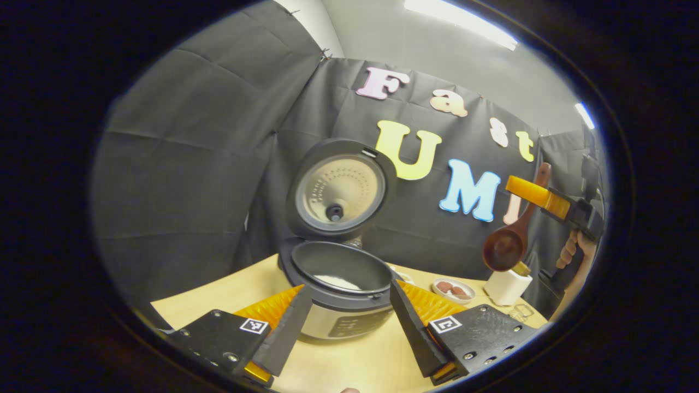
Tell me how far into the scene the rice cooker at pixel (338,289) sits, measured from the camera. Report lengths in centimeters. 23 centimeters
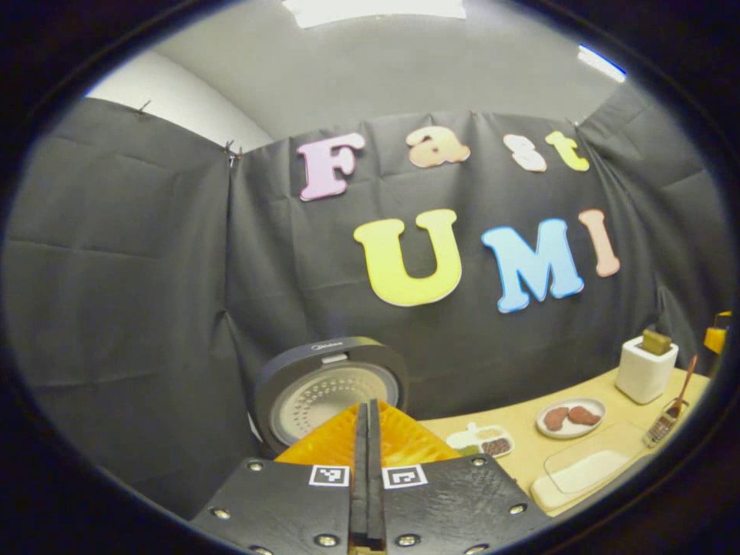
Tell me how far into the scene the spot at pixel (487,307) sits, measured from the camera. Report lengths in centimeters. 72 centimeters
